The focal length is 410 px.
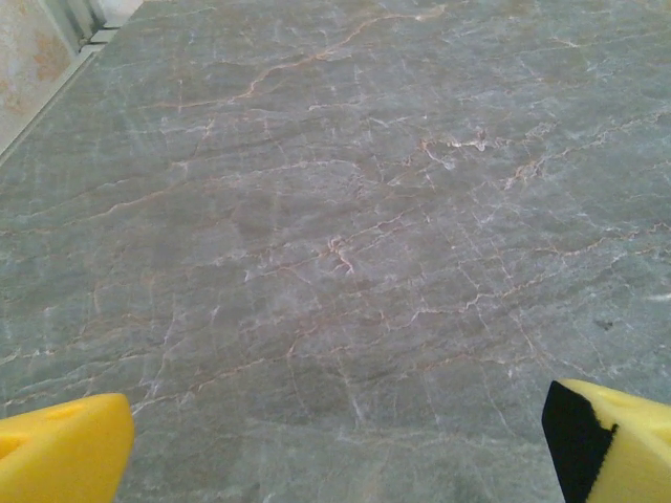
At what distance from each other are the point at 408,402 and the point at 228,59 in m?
0.289

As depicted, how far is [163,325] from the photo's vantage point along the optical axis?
0.182 meters

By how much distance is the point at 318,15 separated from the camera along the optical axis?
0.356 metres

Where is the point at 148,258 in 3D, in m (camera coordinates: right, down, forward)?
(-0.091, 0.003, 0.206)

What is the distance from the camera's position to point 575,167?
0.221m

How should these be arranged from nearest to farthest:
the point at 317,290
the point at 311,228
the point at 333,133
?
the point at 317,290 → the point at 311,228 → the point at 333,133

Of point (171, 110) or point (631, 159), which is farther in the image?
point (171, 110)

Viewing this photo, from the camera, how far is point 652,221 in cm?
19.5

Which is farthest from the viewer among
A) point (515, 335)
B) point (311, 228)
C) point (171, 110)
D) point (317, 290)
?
point (171, 110)

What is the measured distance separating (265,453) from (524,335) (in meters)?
0.110

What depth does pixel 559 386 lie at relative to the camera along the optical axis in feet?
0.292

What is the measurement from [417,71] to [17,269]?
27.2 centimetres

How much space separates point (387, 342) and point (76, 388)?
12.9 cm

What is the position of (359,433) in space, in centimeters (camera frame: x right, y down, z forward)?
(1.0, 6.5, 14.9)

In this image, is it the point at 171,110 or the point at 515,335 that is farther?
the point at 171,110

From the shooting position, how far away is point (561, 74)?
10.76 inches

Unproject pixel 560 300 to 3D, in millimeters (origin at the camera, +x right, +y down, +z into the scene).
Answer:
(98, 20, 174)

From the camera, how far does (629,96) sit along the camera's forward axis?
9.98 inches

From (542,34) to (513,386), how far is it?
10.96 inches

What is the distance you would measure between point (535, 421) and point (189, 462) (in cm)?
12.5

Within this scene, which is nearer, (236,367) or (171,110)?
(236,367)

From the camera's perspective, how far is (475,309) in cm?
17.5

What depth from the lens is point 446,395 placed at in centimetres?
15.4
